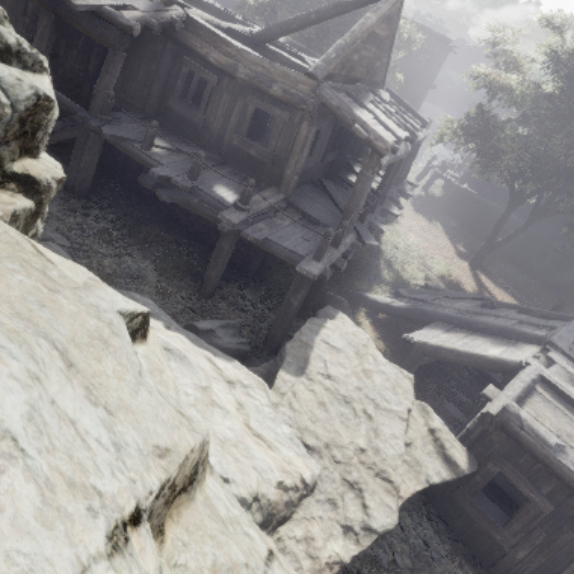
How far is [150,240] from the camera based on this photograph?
13.3 meters

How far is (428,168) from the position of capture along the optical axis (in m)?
32.7

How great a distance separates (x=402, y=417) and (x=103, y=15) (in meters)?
11.4

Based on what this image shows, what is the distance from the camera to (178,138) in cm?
1369

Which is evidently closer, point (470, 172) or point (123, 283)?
point (123, 283)

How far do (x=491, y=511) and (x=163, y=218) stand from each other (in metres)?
11.2

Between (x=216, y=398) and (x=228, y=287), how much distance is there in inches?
247

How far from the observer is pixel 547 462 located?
963 centimetres

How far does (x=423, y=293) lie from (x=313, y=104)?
958 centimetres

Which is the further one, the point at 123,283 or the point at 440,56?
the point at 440,56

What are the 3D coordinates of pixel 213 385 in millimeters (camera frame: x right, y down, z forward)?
(-1214, 1563, 7873)

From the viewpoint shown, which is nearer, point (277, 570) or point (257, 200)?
point (277, 570)

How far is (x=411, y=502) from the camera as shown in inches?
430

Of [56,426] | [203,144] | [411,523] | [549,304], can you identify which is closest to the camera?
[56,426]

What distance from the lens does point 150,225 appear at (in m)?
13.7

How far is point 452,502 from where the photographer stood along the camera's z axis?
35.8ft

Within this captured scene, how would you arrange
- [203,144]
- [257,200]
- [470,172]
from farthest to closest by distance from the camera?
1. [470,172]
2. [203,144]
3. [257,200]

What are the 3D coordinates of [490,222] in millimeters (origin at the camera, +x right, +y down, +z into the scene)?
(13467, -4458, 33221)

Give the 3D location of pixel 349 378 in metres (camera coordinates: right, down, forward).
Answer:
(1.20, 1.77, 9.88)

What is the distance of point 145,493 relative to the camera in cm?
192

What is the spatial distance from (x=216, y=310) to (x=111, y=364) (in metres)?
9.94

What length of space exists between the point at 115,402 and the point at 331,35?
3392 centimetres

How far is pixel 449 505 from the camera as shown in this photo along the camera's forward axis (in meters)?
11.0
